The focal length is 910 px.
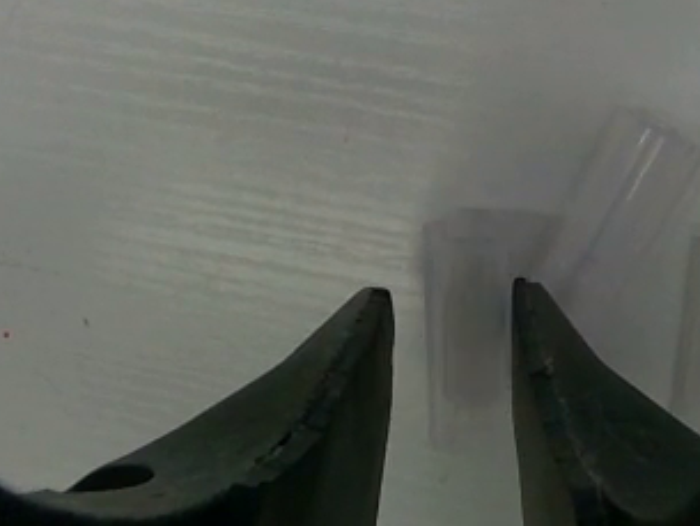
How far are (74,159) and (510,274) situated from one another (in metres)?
0.08

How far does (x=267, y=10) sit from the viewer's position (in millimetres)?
155

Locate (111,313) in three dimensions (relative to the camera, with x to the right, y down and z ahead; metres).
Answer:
(-0.045, 0.009, 0.184)

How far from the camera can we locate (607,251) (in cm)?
15.3

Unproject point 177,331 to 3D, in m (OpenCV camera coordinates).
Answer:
(-0.032, 0.013, 0.182)

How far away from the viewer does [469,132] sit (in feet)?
0.50

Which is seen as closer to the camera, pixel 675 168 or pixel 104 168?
pixel 675 168

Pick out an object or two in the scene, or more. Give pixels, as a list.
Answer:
- clear pen cap [471,322]

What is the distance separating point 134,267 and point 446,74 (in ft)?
0.23

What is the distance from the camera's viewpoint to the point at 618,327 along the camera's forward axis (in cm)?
15.7

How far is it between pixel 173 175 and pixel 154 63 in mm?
21

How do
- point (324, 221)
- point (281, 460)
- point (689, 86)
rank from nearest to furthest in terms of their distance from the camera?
point (281, 460), point (689, 86), point (324, 221)

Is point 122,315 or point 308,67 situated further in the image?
point 122,315

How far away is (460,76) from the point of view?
14.9 cm

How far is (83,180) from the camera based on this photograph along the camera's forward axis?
17.6 centimetres

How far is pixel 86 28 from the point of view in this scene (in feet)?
0.54

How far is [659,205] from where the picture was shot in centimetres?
14.7

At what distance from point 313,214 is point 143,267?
0.04 m
